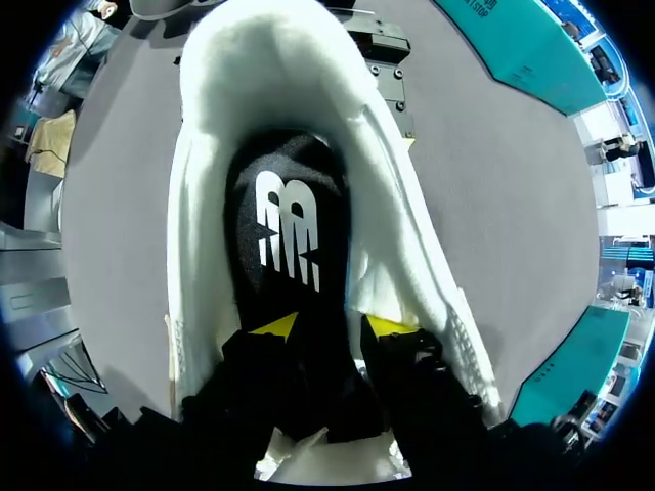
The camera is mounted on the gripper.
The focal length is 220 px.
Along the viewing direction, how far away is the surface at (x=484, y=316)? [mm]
The depth is 152mm.
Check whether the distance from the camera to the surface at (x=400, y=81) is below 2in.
no
